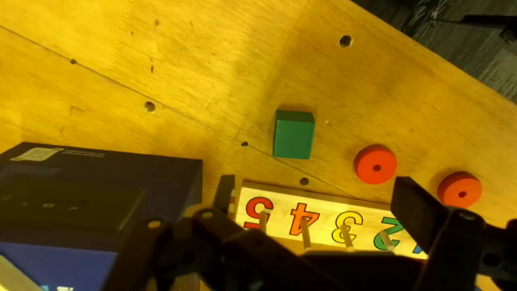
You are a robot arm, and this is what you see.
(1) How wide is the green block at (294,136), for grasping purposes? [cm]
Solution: 3.2 centimeters
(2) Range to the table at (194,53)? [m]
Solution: 0.240 meters
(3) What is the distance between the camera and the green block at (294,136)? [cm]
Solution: 24.0 centimeters
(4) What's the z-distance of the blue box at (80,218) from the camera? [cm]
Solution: 19.3 centimeters
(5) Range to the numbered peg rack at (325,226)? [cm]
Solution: 29.5 centimeters
